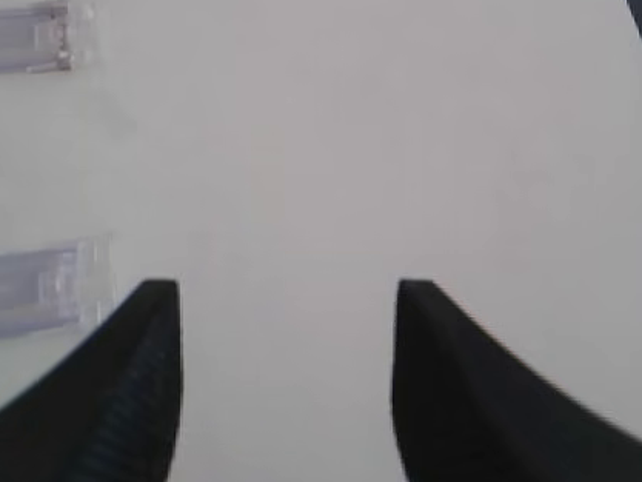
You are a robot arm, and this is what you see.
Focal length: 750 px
The point at (541, 19) farther than the point at (168, 259) by?
6.5 cm, approximately.
Estimate depth: the point at (233, 342).
Roughly 31.6 cm from the viewpoint.
Range to the point at (498, 88)?
Around 37.3 cm.
How far are the point at (233, 342) and the point at (145, 180) from each other?
Close to 8.4 cm.
Give me the direct distance from the point at (541, 19) to the point at (96, 156).
I'd say 23.6 cm.
